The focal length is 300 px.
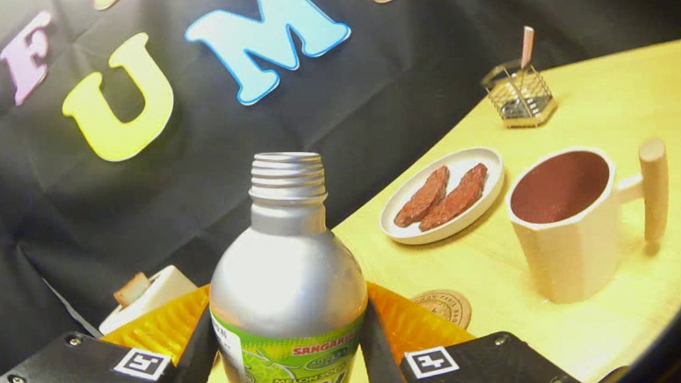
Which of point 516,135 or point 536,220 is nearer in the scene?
point 536,220

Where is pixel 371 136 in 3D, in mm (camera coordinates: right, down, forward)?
(70, -137, 656)

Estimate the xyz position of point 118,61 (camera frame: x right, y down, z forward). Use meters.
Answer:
(-0.525, -0.353, 0.513)

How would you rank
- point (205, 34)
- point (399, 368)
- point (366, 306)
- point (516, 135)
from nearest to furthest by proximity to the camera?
1. point (399, 368)
2. point (366, 306)
3. point (516, 135)
4. point (205, 34)

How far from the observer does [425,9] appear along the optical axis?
0.630 metres

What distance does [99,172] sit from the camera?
54.9 centimetres

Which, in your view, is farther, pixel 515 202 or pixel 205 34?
pixel 205 34

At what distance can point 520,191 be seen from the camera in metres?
0.181

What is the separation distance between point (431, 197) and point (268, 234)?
1.144 ft

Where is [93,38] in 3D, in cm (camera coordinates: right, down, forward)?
(-62.9, -45.0, 48.4)

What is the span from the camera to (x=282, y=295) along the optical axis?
0.094 meters

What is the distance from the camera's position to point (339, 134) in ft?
2.107

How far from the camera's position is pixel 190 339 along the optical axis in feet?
0.283

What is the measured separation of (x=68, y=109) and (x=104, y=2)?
36.8 cm

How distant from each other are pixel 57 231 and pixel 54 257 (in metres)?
0.103

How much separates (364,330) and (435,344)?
3.5cm

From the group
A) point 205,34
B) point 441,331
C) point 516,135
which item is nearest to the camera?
point 441,331

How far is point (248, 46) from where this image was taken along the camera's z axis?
1.879 ft

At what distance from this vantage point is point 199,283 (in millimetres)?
639

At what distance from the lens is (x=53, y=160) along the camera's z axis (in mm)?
513

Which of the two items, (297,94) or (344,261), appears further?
(297,94)

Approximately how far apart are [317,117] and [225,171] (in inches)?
9.38

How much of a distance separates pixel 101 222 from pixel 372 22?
87.2cm
